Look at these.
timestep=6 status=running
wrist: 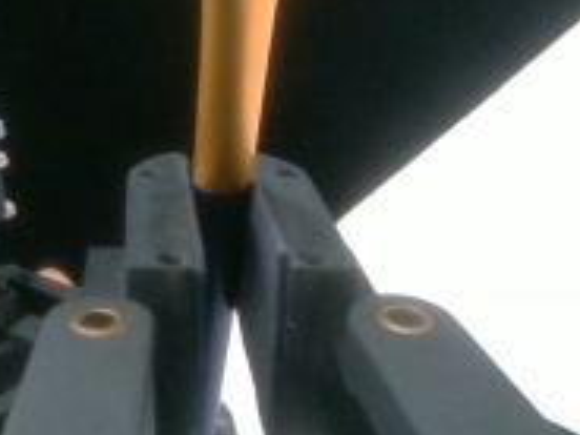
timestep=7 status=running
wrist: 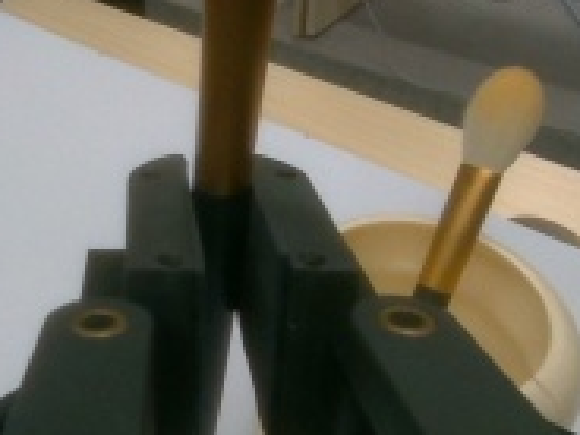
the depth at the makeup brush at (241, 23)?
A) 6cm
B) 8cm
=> B)
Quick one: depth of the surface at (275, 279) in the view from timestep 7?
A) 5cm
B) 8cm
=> B)
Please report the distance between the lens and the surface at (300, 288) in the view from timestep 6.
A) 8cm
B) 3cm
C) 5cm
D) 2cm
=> A)
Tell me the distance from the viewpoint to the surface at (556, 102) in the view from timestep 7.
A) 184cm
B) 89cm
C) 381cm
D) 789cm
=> A)
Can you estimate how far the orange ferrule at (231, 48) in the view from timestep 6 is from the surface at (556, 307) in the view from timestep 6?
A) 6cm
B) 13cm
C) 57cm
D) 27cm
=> D)
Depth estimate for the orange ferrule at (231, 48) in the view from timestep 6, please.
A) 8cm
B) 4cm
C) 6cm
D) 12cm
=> A)
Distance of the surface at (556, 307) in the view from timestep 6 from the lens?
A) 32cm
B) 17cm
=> A)
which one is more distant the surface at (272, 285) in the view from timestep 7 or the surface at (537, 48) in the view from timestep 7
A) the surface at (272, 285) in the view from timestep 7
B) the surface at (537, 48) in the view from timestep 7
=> B)
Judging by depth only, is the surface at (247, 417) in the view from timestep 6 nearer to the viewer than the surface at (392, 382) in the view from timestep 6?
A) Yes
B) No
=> B)
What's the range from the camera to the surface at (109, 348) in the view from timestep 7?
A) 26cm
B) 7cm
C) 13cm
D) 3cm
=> B)
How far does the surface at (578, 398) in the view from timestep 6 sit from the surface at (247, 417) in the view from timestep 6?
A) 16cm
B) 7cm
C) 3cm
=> A)
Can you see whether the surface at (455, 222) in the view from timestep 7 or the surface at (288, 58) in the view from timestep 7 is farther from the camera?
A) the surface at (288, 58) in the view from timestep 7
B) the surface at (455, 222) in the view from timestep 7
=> A)
